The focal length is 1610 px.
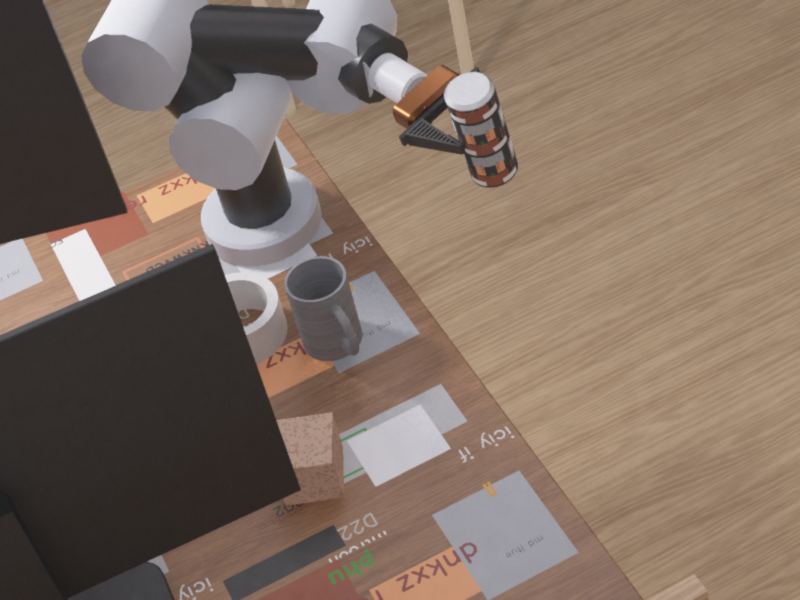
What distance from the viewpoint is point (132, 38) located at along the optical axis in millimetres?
1653

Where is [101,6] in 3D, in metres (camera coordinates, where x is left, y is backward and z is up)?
(0.694, -3.746, 0.682)

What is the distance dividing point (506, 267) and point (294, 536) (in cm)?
142.5

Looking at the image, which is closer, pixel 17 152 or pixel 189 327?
pixel 189 327

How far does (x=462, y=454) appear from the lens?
1.63 meters

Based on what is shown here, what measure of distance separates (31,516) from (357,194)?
185.2 centimetres

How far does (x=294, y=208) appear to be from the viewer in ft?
6.13

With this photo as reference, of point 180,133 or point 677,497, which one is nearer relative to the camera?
point 180,133

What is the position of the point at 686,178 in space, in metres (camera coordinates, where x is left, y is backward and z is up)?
(-0.539, -3.035, 0.229)

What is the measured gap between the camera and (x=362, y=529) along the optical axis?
1585 mm

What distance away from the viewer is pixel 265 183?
181.6 cm

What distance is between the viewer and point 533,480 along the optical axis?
5.220ft

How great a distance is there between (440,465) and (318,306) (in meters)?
0.21

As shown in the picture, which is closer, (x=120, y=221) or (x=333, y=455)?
(x=333, y=455)

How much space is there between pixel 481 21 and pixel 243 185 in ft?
5.87

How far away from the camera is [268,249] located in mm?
1842

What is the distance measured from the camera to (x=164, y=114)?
135.08 inches
